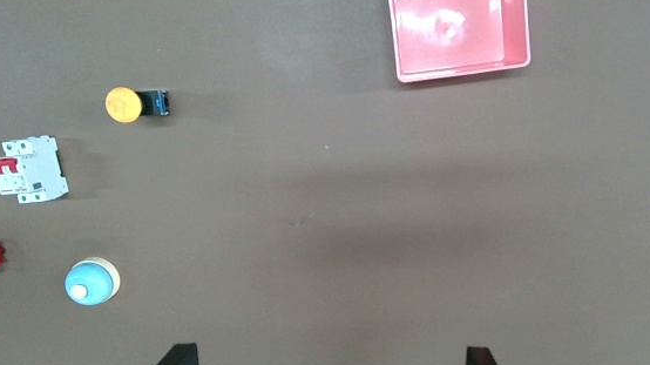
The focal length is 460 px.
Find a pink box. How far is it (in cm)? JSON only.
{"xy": [461, 15], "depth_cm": 54.0}
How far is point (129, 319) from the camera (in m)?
0.642
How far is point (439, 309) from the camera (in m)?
0.630
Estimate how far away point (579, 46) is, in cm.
55.0
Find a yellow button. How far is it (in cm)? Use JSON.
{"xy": [122, 102], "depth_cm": 49.8}
